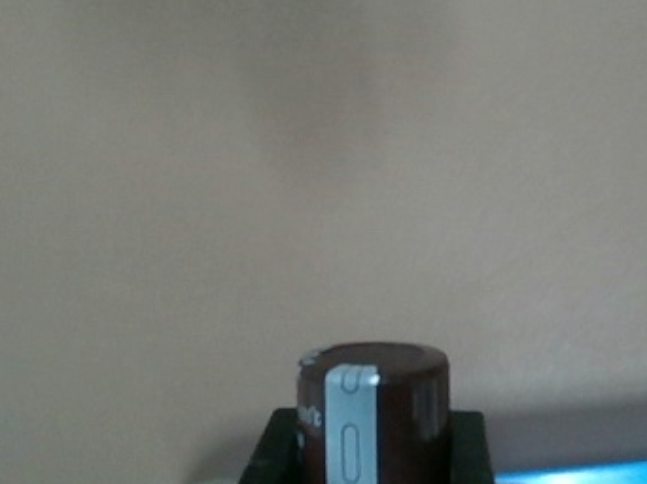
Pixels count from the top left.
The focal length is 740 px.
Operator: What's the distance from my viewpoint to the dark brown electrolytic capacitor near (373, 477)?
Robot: 13.0 centimeters
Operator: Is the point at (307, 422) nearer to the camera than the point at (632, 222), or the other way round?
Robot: the point at (307, 422)
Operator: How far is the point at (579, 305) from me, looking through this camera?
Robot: 29.3 centimeters
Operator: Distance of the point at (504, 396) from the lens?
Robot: 30.7 centimeters
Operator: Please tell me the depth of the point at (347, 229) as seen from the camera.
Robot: 29.8 centimeters
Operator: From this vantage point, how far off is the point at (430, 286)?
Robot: 29.9 centimeters
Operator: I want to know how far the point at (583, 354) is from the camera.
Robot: 29.8 centimeters
